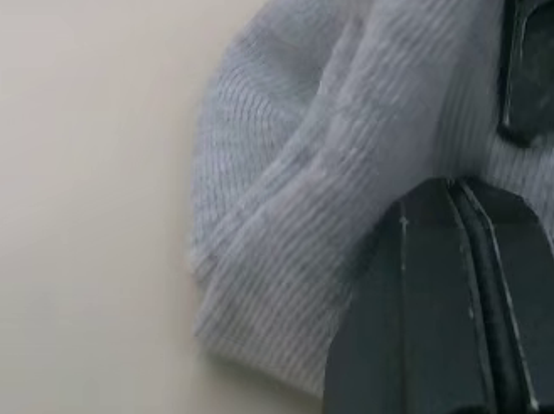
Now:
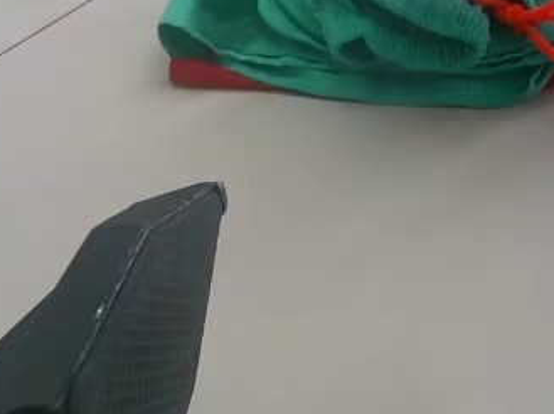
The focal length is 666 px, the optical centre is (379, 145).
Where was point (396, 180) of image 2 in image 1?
out of view
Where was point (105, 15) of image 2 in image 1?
out of view
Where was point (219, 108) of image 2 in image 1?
out of view
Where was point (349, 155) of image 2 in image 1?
out of view
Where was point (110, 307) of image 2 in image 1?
on the gripper
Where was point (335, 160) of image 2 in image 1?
out of view
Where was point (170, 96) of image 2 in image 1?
out of view
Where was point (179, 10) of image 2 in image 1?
out of view
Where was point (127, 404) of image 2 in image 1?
on the gripper
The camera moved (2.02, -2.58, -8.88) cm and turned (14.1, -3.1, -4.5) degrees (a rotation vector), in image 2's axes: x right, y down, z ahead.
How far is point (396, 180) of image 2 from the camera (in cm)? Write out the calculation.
Same point in image 1: out of view, so can't triangulate
Depth ~ 30.6 cm
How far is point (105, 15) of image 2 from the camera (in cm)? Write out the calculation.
Same point in image 1: out of view, so can't triangulate
Depth ~ 45.2 cm
